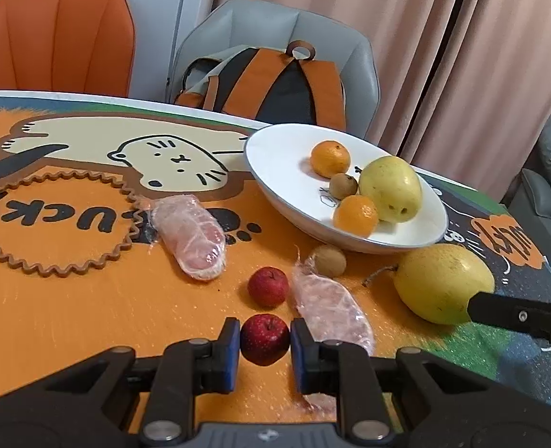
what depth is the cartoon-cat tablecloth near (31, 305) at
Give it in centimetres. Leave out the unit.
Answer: 18.0
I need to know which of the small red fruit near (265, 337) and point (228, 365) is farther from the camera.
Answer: small red fruit near (265, 337)
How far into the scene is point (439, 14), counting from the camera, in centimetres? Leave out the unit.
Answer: 124.0
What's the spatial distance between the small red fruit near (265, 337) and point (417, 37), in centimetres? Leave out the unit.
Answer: 158.9
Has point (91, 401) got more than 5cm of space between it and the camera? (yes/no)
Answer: yes
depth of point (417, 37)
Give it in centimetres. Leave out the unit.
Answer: 131.4
